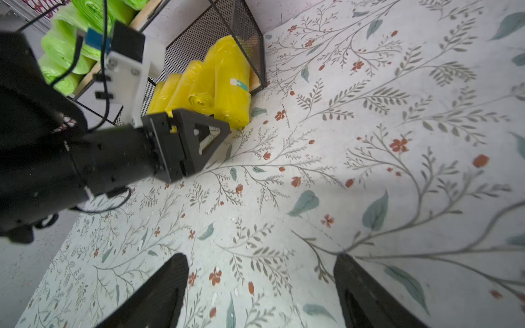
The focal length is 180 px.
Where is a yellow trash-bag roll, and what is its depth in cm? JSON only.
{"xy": [232, 66], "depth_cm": 27.4}
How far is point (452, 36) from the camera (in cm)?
17.9
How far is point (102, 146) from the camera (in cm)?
15.7
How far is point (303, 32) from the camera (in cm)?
32.2
